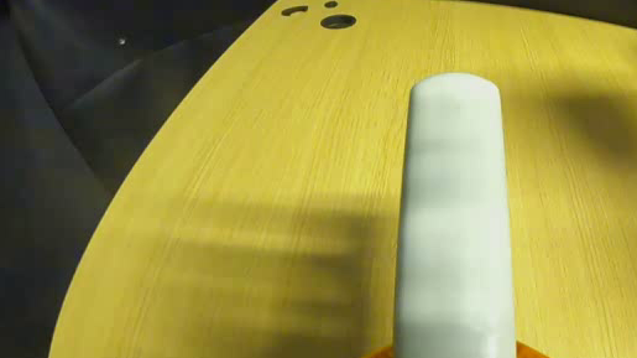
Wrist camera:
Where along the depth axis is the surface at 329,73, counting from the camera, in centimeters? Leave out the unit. 43.9
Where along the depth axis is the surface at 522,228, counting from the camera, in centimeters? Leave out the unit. 26.4
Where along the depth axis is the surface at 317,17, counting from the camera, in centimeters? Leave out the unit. 55.9
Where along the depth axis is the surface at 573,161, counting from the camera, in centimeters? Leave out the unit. 30.1
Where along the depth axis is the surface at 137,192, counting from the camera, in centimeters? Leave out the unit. 34.2
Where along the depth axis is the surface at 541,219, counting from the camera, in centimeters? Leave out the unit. 26.4
